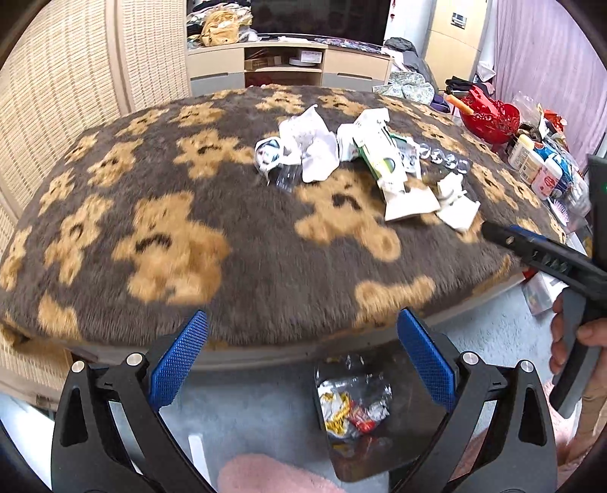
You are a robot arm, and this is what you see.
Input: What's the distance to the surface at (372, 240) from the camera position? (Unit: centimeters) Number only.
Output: 20.2
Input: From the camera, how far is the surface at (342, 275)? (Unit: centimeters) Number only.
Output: 17.9
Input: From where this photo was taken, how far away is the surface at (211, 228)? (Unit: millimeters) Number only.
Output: 195
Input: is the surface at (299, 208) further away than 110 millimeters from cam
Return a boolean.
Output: True
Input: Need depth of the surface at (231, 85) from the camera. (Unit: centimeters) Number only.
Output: 119.5
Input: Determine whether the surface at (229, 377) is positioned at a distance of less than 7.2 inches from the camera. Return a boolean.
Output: False
